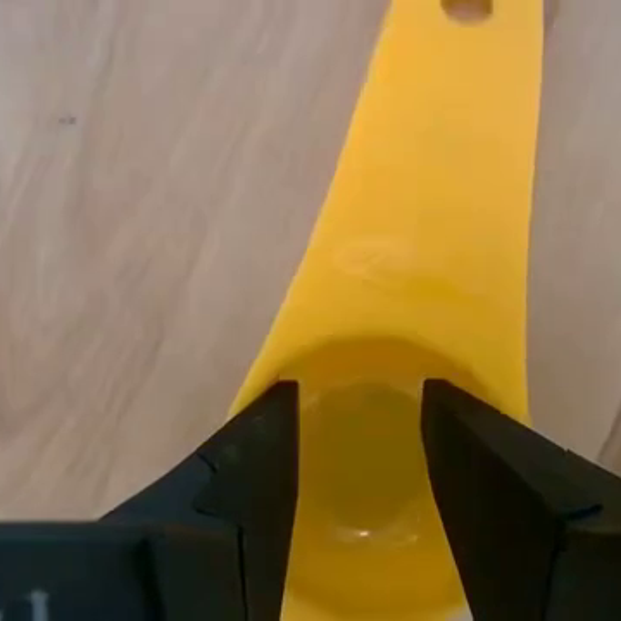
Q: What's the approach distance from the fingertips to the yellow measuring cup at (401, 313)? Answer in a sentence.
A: Along the gripper's pointing direction, the yellow measuring cup at (401, 313) lies ahead of the fingertips by 0.012 m.
